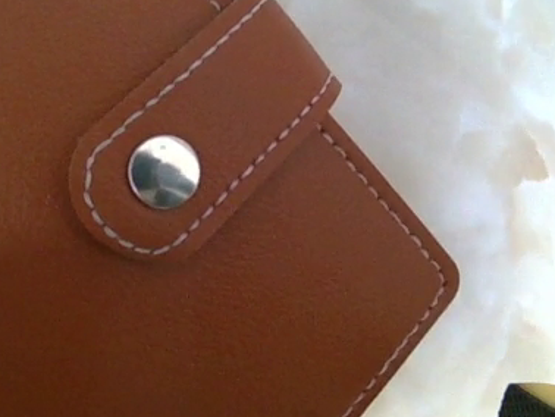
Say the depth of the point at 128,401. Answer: 7.8 centimeters
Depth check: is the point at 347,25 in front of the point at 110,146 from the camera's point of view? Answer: no
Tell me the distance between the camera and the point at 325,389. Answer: 9.1 centimeters
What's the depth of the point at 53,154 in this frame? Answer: 7.1 centimeters
